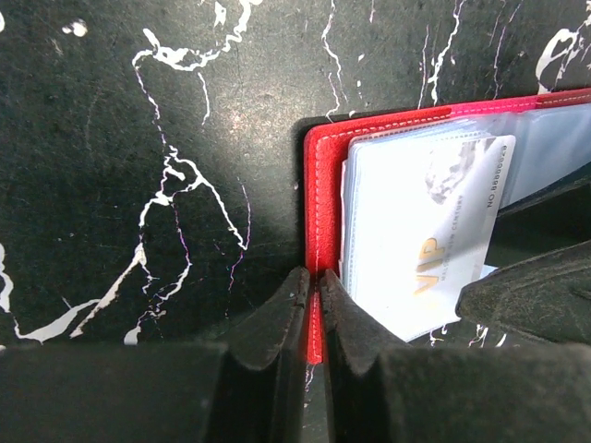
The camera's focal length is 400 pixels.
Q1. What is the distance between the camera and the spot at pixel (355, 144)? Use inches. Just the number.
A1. 4.8

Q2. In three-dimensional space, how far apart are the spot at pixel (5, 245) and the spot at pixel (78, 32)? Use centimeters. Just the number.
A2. 5.7

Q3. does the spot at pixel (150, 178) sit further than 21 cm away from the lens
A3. no

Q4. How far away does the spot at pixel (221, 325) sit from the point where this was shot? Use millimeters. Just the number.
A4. 146

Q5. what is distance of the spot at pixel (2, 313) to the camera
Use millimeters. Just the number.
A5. 113

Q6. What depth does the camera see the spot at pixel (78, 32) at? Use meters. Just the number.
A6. 0.091

